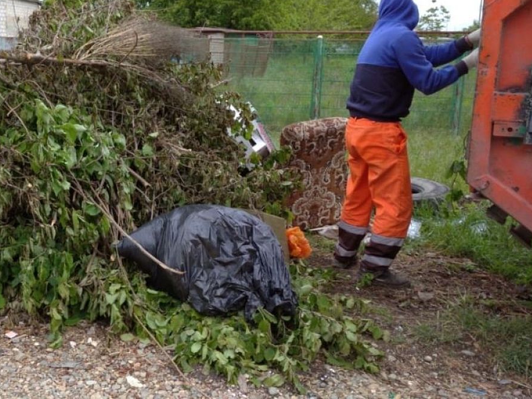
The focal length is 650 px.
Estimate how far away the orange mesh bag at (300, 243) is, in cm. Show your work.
Edges: (297, 226), (297, 259)
True span ≈ 23.3 cm
Span in pixels = 259 - 226 = 33 px
Distance = focal length · true span / span in pixels = 650 · 23.3 / 33 = 458.9 cm
